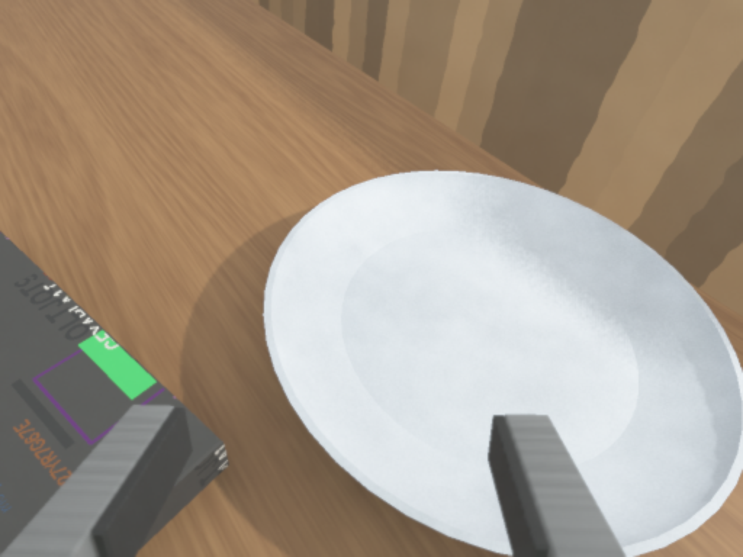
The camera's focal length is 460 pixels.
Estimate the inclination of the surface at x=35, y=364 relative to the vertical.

90 deg

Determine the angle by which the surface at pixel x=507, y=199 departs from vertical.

56 deg

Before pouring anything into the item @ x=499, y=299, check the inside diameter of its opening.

7.4 in

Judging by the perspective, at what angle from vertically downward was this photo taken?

45 deg

